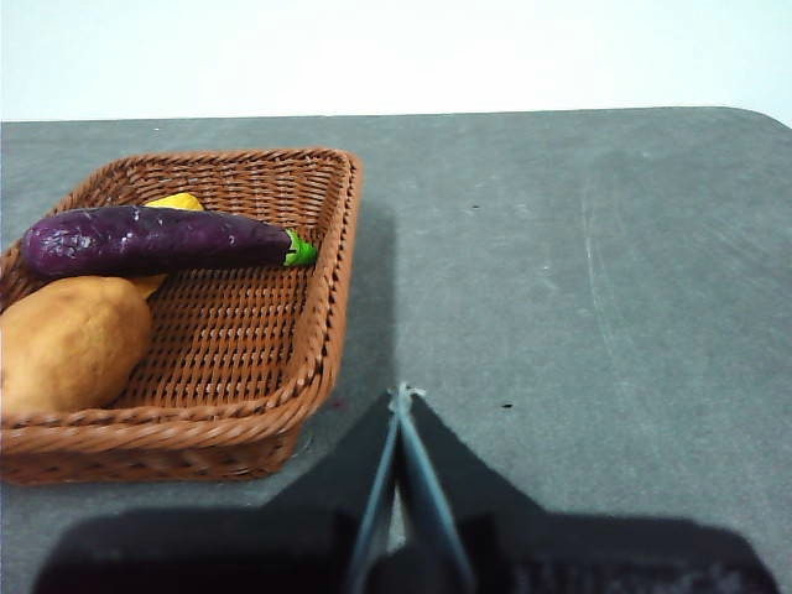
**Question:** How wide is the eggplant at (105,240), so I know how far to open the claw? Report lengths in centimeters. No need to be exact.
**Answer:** 4 cm

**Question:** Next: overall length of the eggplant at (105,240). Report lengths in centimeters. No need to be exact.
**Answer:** 15 cm

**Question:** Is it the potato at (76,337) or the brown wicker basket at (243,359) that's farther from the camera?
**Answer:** the brown wicker basket

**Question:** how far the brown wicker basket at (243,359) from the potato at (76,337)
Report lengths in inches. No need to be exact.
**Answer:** 3 in

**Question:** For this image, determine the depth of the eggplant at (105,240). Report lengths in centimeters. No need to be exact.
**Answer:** 28 cm

